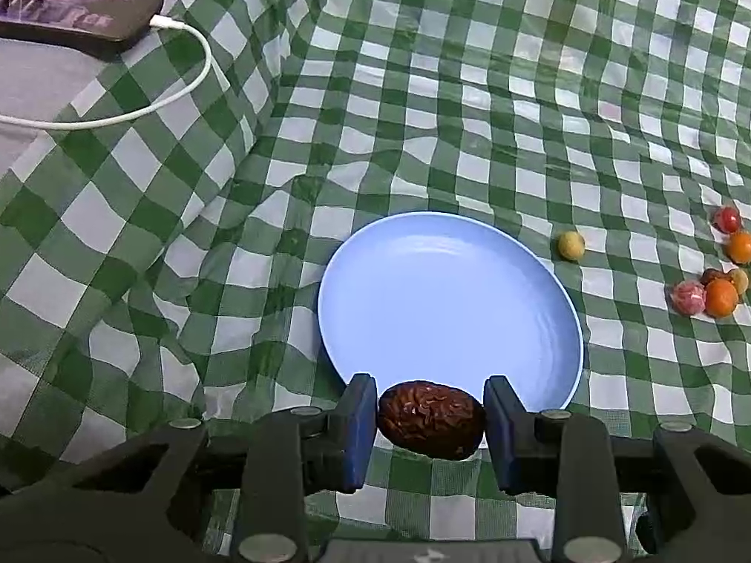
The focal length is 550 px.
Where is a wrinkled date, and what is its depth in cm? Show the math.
Location: (430, 418)
Edges: (420, 454), (440, 384)
Apparent size = √((440 - 420)² + (454 - 384)²) = 73 px
Physical size ≈ 1.9 cm
Depth = focal length · physical size / apparent size = 550 · 1.9 / 73 = 14.3 cm
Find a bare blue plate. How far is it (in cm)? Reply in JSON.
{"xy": [450, 300], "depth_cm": 42.1}
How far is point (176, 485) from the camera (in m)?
0.071
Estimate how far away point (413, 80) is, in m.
0.601
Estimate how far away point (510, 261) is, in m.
0.449
